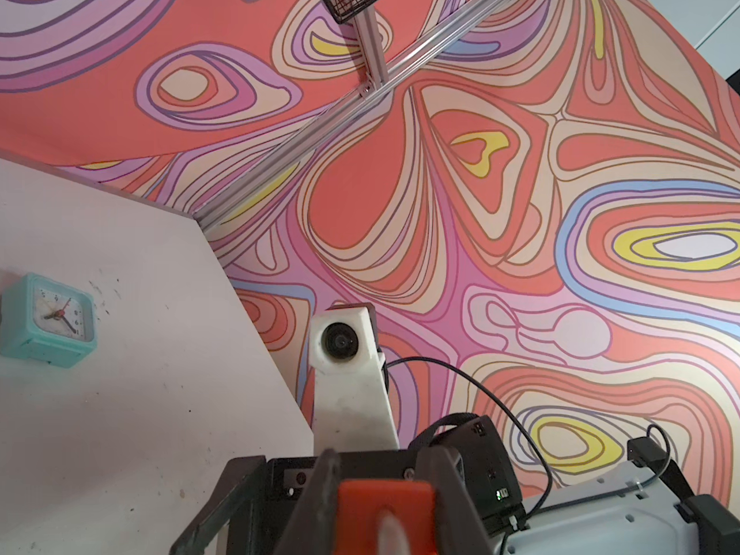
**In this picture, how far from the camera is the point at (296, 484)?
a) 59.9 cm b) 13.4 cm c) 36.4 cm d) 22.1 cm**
d) 22.1 cm

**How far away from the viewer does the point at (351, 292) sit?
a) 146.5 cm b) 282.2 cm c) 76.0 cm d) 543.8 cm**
c) 76.0 cm

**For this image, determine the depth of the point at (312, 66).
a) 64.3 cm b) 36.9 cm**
a) 64.3 cm

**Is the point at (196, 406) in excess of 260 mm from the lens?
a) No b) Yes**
b) Yes

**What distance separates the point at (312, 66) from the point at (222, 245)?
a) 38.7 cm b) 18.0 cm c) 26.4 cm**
a) 38.7 cm

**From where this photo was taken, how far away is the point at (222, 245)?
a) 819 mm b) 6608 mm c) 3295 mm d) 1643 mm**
a) 819 mm

